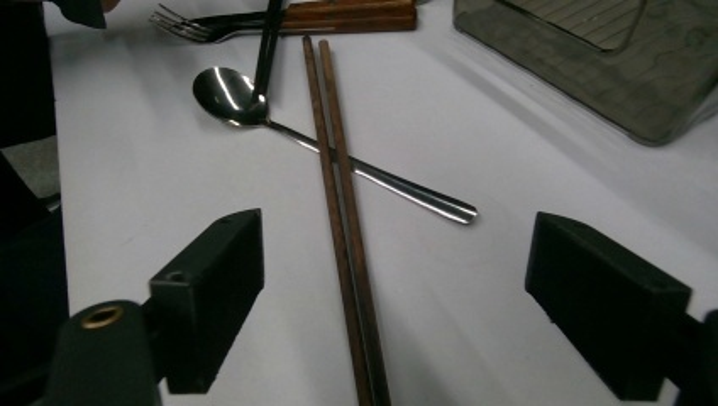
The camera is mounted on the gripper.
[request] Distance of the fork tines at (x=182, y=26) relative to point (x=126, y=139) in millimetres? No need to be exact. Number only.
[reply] 121
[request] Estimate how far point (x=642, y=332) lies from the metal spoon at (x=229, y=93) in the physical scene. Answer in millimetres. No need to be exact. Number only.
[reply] 219
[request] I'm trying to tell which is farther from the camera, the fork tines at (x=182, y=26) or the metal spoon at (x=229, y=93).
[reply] fork tines
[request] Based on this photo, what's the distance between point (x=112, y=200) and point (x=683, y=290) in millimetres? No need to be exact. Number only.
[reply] 238
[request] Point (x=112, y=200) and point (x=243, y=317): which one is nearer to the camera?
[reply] point (x=243, y=317)
